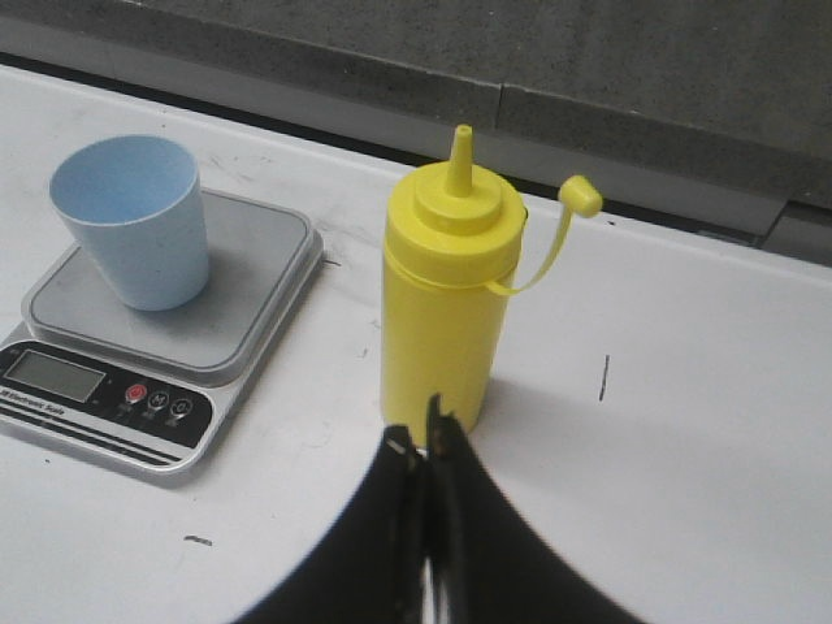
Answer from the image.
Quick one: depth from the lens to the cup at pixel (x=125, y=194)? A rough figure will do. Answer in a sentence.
The depth is 0.37 m.
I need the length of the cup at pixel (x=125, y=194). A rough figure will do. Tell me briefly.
Best guess, 0.10 m.
